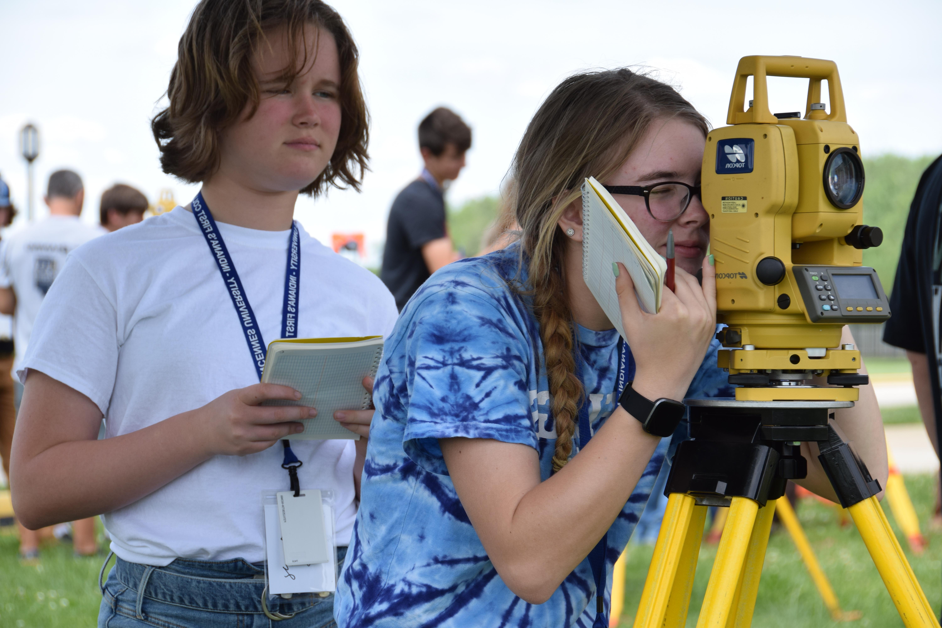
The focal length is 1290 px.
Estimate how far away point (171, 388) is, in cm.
154.2
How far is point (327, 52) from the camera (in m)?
1.650
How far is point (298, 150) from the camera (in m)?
1.619
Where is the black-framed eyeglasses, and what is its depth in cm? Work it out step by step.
Position in the image: (661, 198)
Endpoints: (603, 186), (699, 195)
Apparent span = sqrt((699 - 603)^2 + (195 - 186)^2) = 96 px
Physical span ≈ 10.7 cm
Depth = focal length * physical span / apparent span = 1290 * 10.7 / 96 = 143.8 cm
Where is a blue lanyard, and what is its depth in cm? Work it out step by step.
Position in the image: (246, 307)
Endpoints: (201, 191), (299, 493)
Apparent span = sqrt((299 - 201)^2 + (493 - 191)^2) = 318 px
Physical span ≈ 39.7 cm
Depth = focal length * physical span / apparent span = 1290 * 39.7 / 318 = 161.0 cm
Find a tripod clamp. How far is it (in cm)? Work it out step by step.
Position in the image: (762, 452)
Endpoints: (677, 450), (866, 465)
Apparent span = sqrt((866 - 677)^2 + (465 - 450)^2) = 190 px
Physical span ≈ 19.6 cm
Depth = focal length * physical span / apparent span = 1290 * 19.6 / 190 = 133.1 cm
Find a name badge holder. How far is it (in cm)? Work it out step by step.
Position in the image: (299, 545)
Endpoints: (286, 618), (301, 491)
Apparent span = sqrt((301 - 286)^2 + (618 - 491)^2) = 128 px
Physical span ≈ 15.4 cm
Depth = focal length * physical span / apparent span = 1290 * 15.4 / 128 = 155.2 cm
